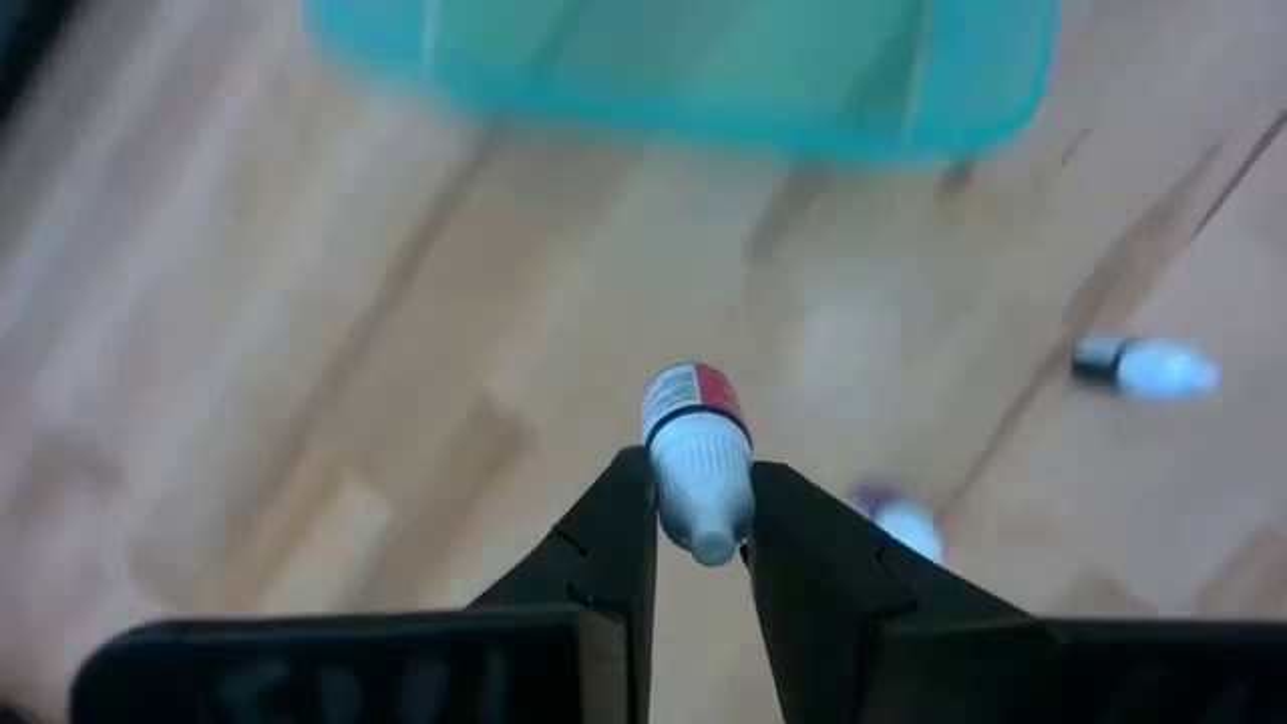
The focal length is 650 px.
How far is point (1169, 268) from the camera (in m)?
0.234
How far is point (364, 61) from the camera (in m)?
0.224
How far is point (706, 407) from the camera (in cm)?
11.0
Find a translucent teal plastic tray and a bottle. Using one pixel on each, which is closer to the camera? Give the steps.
Translucent teal plastic tray: at (841, 79), depth ≈ 22.6 cm
Bottle: at (1151, 369), depth ≈ 20.3 cm
Depths: 20.3 < 22.6
Answer: bottle
